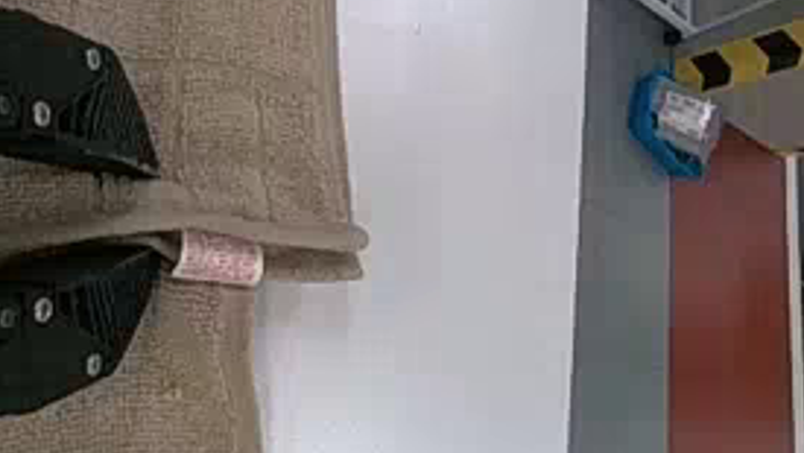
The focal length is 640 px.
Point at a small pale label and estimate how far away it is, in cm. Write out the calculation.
Pixel: (220, 261)
Edge pixels: (181, 254), (263, 264)
Span in the image = √((263 − 181)² + (264 − 254)²) = 83 px
Real span ≈ 2.8 cm
Distance = focal length × real span ÷ span in the image = 640 × 2.8 ÷ 83 = 21.6 cm
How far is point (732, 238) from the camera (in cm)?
215.8
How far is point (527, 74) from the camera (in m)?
0.33
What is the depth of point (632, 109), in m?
1.86
